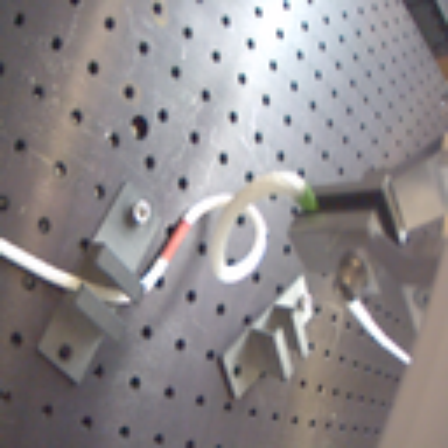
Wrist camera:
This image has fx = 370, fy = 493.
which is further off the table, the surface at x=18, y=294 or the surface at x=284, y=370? the surface at x=284, y=370
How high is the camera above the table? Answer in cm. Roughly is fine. 21 cm
